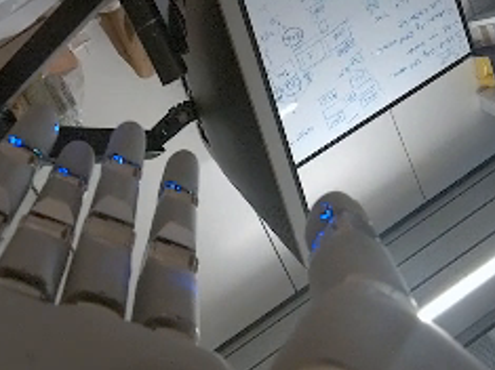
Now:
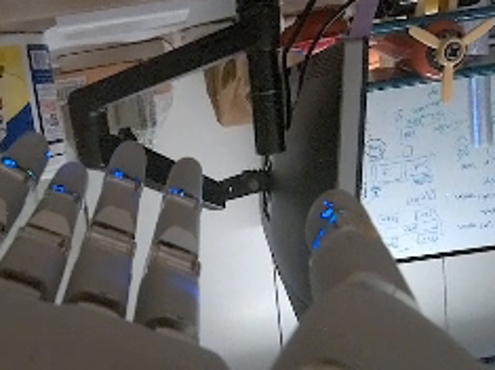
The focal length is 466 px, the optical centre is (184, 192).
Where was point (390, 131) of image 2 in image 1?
[301, 14]
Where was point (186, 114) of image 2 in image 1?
[103, 81]
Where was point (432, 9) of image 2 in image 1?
out of view
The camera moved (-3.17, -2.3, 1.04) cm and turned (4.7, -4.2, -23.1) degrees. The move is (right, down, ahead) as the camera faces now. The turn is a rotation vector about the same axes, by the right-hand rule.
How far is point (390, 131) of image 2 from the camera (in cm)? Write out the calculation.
In image 1: (301, 14)
Lens distortion: small, but non-square pixels can throw off triangulation
Depth by eye ≈ 207.5 cm
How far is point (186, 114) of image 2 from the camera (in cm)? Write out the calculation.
In image 1: (103, 81)
Lens distortion: small, but non-square pixels can throw off triangulation
Depth by eye ≈ 220.7 cm
